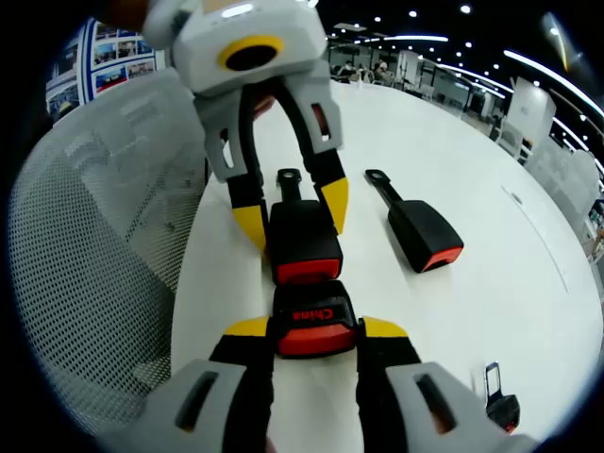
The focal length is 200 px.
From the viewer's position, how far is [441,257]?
0.14m

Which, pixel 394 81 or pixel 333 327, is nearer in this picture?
pixel 333 327

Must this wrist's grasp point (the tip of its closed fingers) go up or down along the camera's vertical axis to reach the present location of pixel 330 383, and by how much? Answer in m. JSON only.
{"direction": "down", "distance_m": 0.034}

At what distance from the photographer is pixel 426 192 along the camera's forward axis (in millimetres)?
236

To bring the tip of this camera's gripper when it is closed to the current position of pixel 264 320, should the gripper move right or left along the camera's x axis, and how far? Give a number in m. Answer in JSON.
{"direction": "left", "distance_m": 0.027}

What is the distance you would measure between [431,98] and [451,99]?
1.829 ft

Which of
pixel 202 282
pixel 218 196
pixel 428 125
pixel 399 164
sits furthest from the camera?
pixel 428 125

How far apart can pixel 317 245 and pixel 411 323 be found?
0.09m

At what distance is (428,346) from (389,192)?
0.17m

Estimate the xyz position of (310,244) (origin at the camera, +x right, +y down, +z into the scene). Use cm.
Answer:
(0.1, 1.0, 13.8)

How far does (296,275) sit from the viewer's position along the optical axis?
0.435ft

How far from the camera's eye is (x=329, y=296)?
4.51 inches

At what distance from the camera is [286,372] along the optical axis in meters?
0.10

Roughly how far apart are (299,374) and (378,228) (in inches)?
5.75

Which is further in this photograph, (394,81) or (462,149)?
(394,81)

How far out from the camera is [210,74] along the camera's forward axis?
0.245ft

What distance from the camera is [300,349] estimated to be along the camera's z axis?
0.10m

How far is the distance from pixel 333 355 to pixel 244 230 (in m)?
0.11

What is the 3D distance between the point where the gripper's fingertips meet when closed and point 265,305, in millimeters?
37

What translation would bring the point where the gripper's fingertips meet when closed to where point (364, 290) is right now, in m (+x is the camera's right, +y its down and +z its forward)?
(0.039, -0.016, 0.019)

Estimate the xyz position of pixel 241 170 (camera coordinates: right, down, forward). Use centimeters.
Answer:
(-4.5, -4.1, 12.4)

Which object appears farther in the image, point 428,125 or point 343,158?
point 428,125

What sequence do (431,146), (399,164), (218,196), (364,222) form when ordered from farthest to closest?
(431,146)
(399,164)
(218,196)
(364,222)

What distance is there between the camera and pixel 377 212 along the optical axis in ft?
0.67

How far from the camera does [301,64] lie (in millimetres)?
91

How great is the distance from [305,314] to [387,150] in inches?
12.45

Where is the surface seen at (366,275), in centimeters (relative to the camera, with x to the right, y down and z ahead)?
(4.6, 3.5, 15.3)
